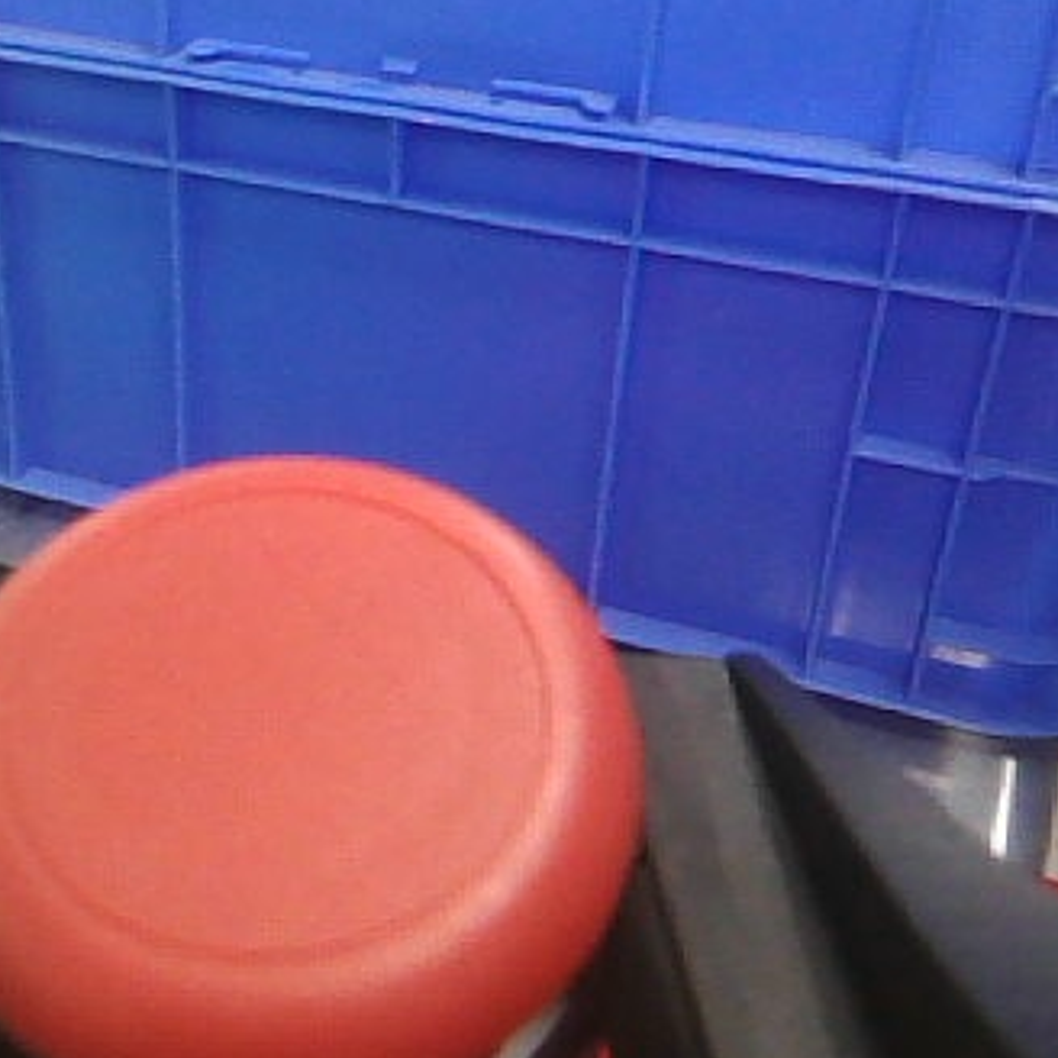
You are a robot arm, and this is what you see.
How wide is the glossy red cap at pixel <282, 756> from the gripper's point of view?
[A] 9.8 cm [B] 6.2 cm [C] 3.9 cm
[C] 3.9 cm
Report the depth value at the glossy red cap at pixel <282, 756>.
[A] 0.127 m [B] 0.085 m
[B] 0.085 m
